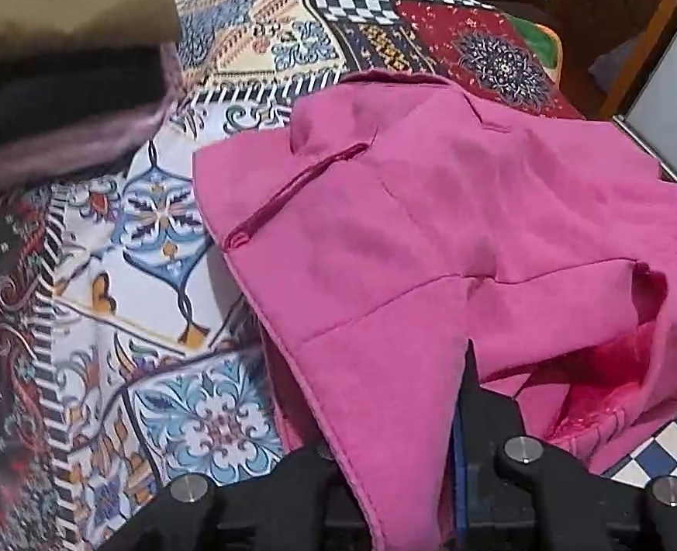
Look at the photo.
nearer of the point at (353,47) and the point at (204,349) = The point at (204,349).
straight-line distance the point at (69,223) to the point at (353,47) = 0.256 metres.
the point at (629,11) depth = 1.563 metres.
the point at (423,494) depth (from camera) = 0.076 metres.
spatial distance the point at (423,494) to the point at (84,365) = 0.198 metres.
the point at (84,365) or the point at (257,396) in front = The point at (257,396).
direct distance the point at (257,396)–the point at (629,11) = 2.233 metres.
